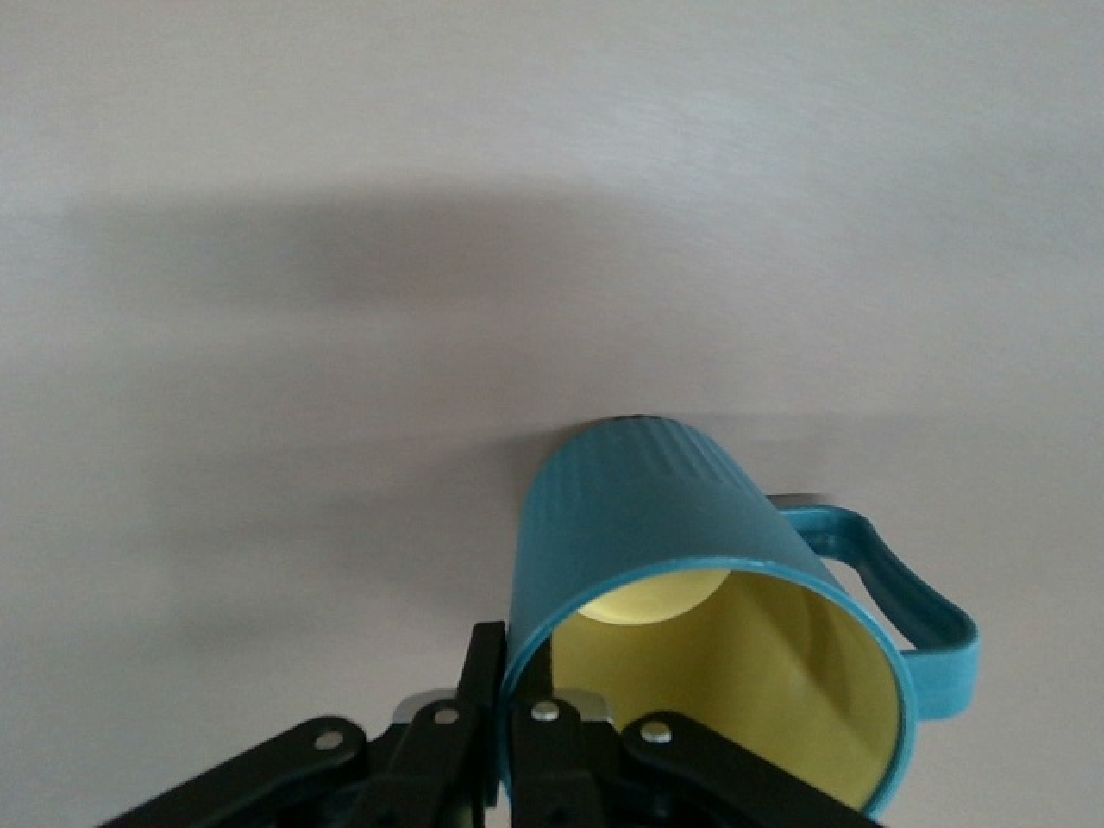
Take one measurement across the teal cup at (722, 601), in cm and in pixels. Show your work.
Actual size ≈ 10.9 cm
Opposite edges: (520, 537), (974, 681)
Size in pixels = √((974 − 520)² + (681 − 537)²) = 476 px
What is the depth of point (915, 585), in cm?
17.5
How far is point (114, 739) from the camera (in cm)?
23.6
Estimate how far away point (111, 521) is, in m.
0.21
